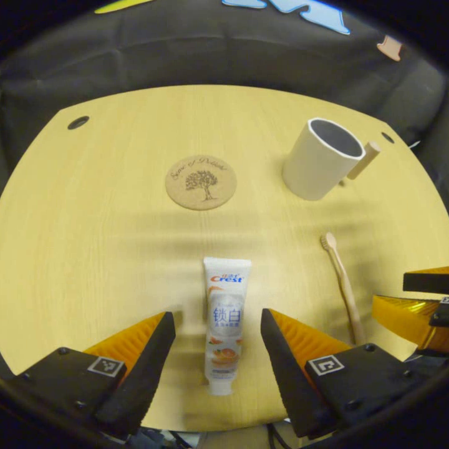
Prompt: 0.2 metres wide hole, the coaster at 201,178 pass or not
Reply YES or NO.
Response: YES

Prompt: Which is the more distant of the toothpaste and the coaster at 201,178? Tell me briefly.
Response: Looks like the coaster.

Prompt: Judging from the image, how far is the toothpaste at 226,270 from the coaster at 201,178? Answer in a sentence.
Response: My estimate is 0.156 metres.

